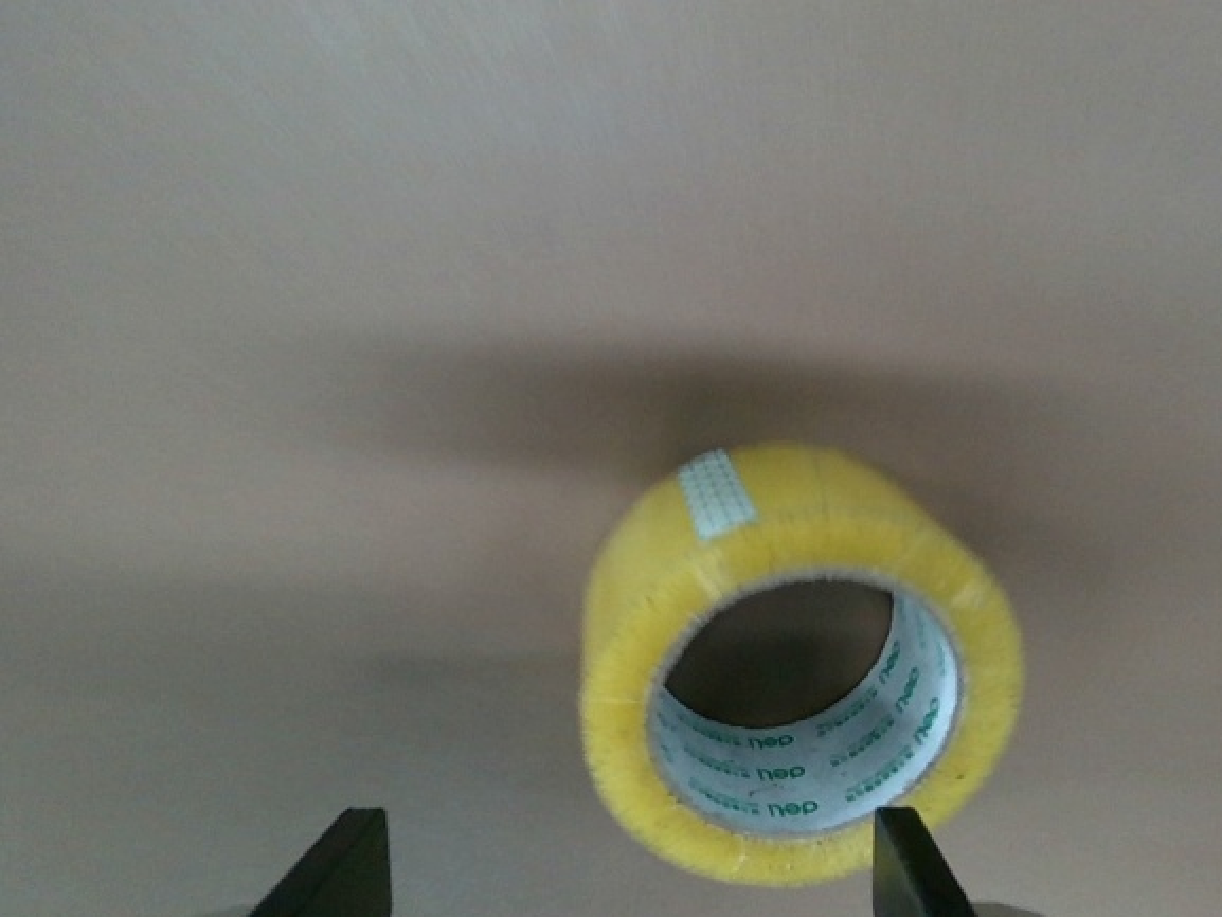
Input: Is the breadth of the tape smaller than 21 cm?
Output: Yes.
